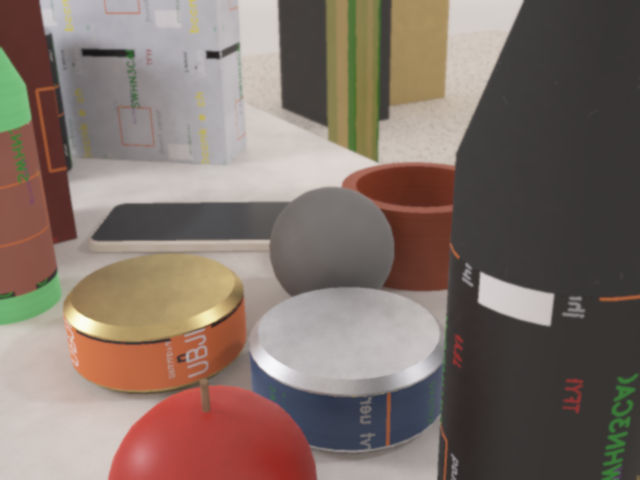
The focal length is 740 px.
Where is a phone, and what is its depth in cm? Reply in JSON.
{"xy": [187, 227], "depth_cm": 49.4}
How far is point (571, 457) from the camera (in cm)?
18.4
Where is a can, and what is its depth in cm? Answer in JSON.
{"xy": [351, 367], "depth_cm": 28.7}
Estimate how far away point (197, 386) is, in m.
0.338
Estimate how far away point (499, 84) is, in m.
0.172
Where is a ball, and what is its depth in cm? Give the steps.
Pixel: (331, 242)
Edge pixels: (269, 244), (391, 234)
Apparent size = sqrt((391 - 269)**2 + (244 - 234)**2) = 122 px
Physical size ~ 6.3 cm
Depth = focal length * physical size / apparent size = 740 * 6.3 / 122 = 38.2 cm
